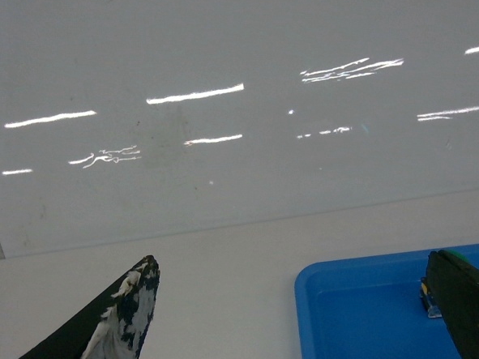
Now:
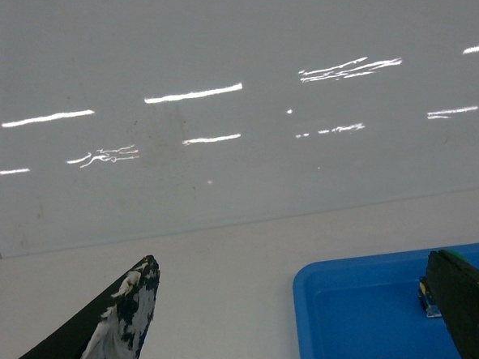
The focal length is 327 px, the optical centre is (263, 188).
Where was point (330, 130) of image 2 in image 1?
[331, 131]
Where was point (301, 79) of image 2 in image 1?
[303, 80]
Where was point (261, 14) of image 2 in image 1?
[263, 15]
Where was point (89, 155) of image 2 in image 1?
[92, 155]
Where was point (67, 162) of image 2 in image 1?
[70, 162]
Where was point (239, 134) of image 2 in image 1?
[241, 135]
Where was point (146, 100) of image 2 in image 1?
[148, 101]
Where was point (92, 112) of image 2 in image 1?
[95, 112]
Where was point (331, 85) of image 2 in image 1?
[332, 86]
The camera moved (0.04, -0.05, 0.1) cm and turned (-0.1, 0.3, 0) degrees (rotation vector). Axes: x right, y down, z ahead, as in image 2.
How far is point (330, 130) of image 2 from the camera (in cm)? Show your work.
Same point in image 1: (331, 131)
Lens distortion: small
With the camera's turn undone = (331, 131) rotated by (0.1, -0.3, 0) degrees = (329, 130)
Disparity in x = 329 - 330 = -1 px, too small to triangulate
Depth by eye ≈ 51.5 cm
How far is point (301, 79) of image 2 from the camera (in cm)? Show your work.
Same point in image 1: (303, 80)
Lens distortion: small
With the camera's turn undone = (303, 80) rotated by (0.1, -0.3, 0) degrees = (301, 79)
Disparity in x = 301 - 301 = 0 px, too small to triangulate
Depth by eye ≈ 49.5 cm
